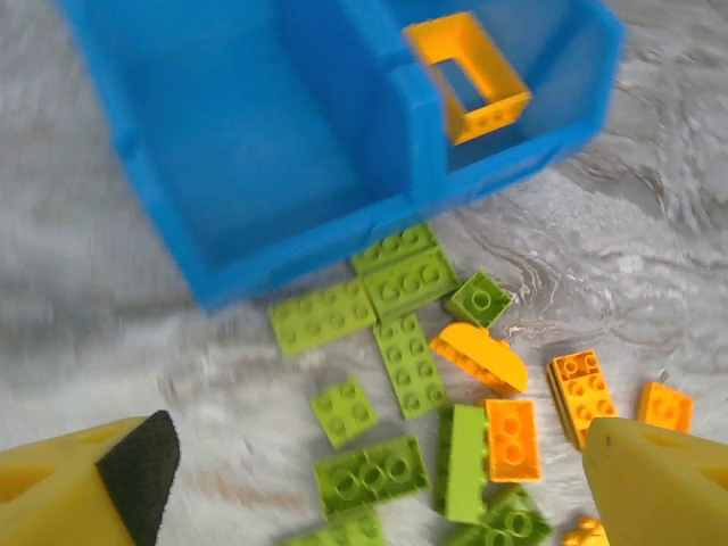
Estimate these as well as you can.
What's the range from the camera to the surface at 2,373? Reply in plain English. The surface at 2,373 sits 26.7 centimetres from the camera.
is the lone green brick located at 344,410 more distant from the lens than the surface at 490,56 No.
What distance separates the surface at 600,32 from the camera? Reply in plain English. The depth of the surface at 600,32 is 28.7 centimetres.
Next: the surface at 82,142 or the surface at 498,443, which is closer to the camera? Reply in plain English. Out of the surface at 82,142 and the surface at 498,443, closest to the camera is the surface at 498,443.
Is the surface at 52,521 more in the foreground than the surface at 249,377? Yes.
